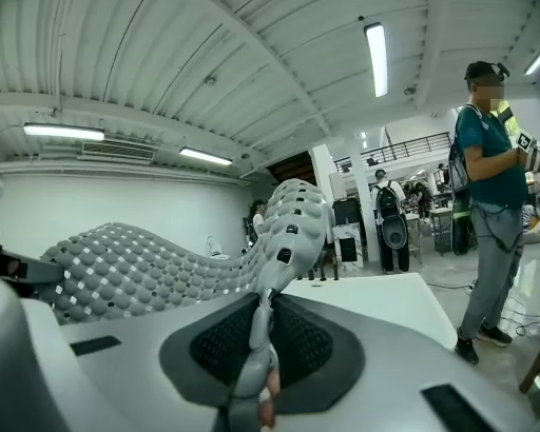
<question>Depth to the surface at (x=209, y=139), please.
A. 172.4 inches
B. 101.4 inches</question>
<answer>B</answer>
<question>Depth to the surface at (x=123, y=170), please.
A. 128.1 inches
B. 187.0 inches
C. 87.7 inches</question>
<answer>C</answer>
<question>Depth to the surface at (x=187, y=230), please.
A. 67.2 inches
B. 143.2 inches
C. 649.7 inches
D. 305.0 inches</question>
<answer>B</answer>
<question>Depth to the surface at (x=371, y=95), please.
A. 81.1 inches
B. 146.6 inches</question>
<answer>A</answer>
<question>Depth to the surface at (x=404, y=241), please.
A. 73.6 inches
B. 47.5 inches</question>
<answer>A</answer>
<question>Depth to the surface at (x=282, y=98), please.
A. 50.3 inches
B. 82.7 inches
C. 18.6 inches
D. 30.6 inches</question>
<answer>B</answer>
